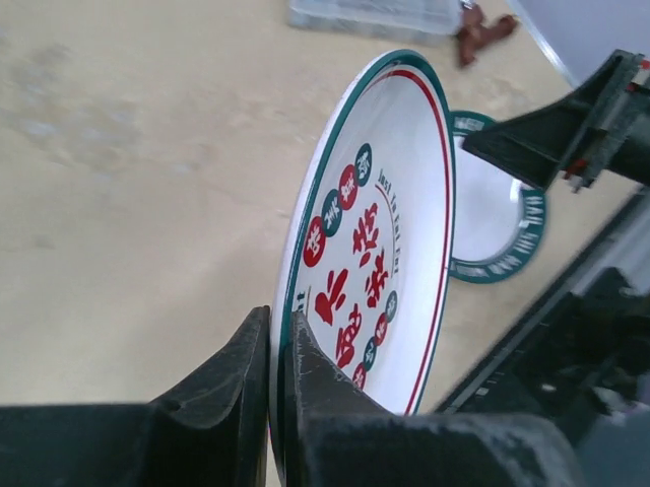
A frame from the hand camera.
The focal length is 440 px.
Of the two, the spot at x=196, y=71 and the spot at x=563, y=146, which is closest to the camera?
the spot at x=563, y=146
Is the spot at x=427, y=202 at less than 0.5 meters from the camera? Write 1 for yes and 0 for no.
1
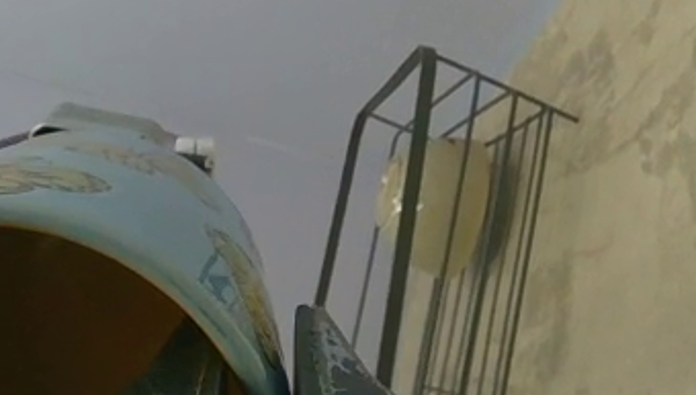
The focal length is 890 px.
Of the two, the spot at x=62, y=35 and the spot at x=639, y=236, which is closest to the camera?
the spot at x=639, y=236
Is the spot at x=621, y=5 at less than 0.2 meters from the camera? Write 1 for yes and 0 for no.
0
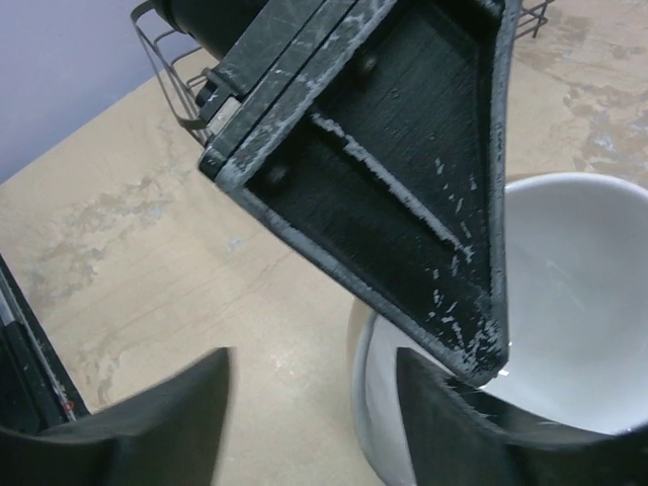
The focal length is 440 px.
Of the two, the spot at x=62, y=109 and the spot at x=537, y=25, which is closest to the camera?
the spot at x=537, y=25
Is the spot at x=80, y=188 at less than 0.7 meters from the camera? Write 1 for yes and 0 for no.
1
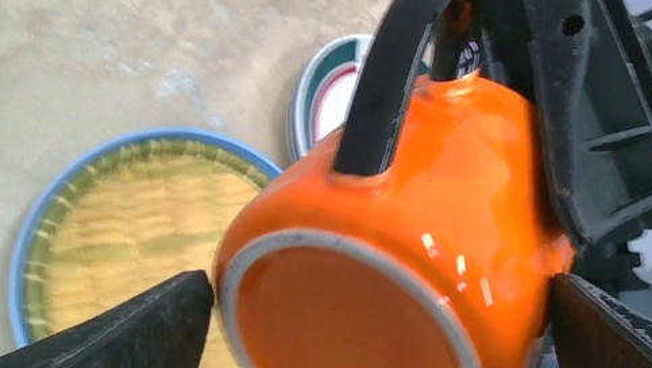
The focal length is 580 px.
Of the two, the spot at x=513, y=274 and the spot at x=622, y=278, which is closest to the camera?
the spot at x=513, y=274
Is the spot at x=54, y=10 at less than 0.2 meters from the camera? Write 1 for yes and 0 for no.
0
